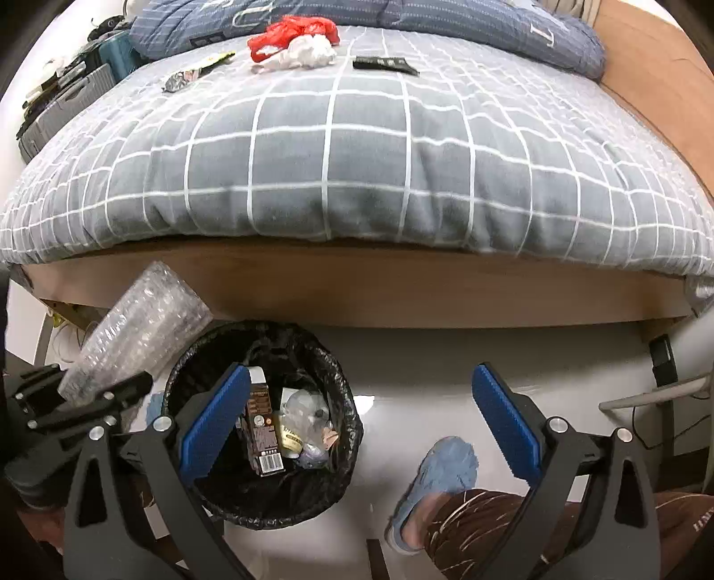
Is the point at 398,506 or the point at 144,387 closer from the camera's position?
the point at 144,387

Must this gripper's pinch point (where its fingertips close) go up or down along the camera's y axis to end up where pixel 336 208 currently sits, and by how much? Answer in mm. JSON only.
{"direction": "up", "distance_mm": 85}

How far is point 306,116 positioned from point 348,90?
0.129 ft

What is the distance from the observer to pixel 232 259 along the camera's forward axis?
8.97 inches

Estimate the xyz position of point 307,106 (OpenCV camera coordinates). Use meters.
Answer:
(-0.036, -0.117, 0.144)

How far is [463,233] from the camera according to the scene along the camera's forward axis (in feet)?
0.56

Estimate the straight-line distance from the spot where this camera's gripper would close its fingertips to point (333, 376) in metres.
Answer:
0.21

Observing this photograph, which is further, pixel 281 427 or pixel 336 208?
pixel 281 427

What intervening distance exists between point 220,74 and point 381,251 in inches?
12.61

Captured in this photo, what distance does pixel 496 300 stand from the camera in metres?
0.29

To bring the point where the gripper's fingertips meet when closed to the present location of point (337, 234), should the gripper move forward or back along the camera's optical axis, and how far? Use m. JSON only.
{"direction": "forward", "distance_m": 0.047}

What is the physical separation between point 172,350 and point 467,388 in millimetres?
556

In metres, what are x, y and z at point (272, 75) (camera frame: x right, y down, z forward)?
(-0.087, -0.206, 0.192)

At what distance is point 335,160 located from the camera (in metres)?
0.14

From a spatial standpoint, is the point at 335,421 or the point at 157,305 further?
the point at 335,421

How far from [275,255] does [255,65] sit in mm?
247

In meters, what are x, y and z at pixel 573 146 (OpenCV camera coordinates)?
(0.185, -0.128, 0.164)

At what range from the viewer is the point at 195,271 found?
0.24 meters

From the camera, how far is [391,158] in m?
0.15

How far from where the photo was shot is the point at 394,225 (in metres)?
0.17

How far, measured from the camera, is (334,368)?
326mm

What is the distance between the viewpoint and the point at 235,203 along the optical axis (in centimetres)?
15.5

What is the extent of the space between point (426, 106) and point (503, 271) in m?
0.16

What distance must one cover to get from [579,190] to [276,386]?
55.3 centimetres

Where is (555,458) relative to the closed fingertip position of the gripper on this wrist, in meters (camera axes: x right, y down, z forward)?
(0.048, 0.007, -0.081)

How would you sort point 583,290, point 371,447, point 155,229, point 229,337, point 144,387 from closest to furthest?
point 144,387 → point 155,229 → point 583,290 → point 229,337 → point 371,447

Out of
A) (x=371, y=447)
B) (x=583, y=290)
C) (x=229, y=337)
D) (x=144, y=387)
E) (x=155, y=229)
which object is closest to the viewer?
(x=144, y=387)
